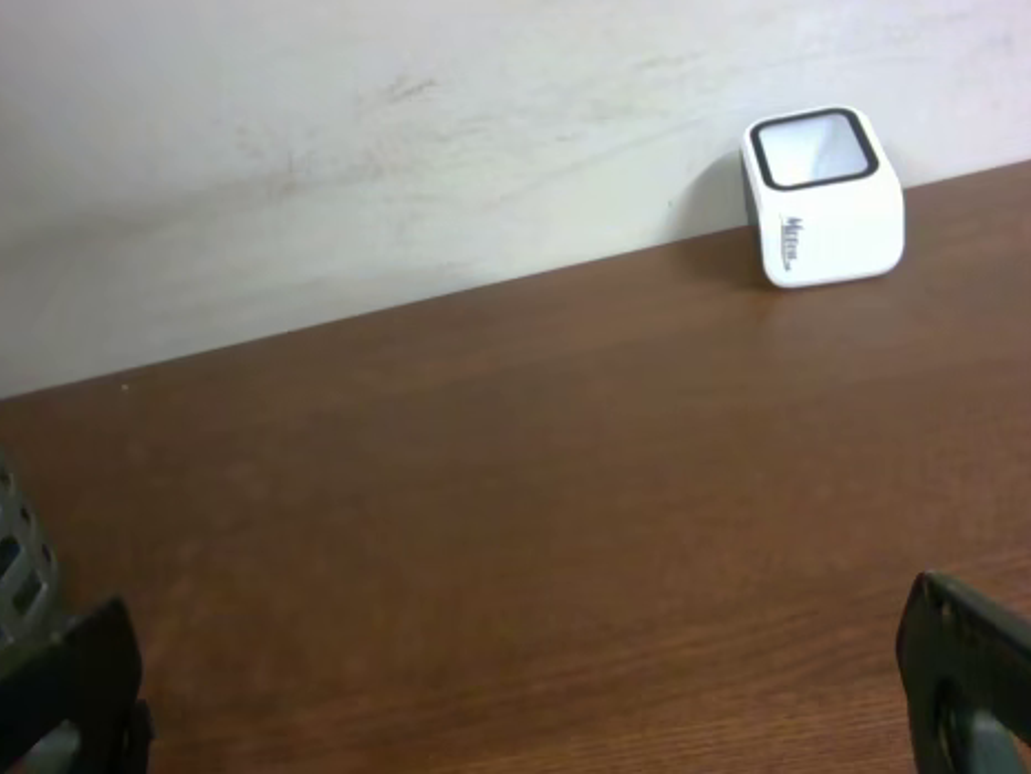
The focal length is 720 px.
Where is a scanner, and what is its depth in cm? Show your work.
Location: (826, 200)
Edge pixels: (751, 208), (899, 184)
Span in pixels = √((899 − 751)² + (208 − 184)²) = 150 px
Physical span ≈ 9.3 cm
Depth = focal length × physical span / span in pixels = 720 × 9.3 / 150 = 44.6 cm
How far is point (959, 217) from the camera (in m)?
0.529
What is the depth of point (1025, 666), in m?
0.068
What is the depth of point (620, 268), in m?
0.593
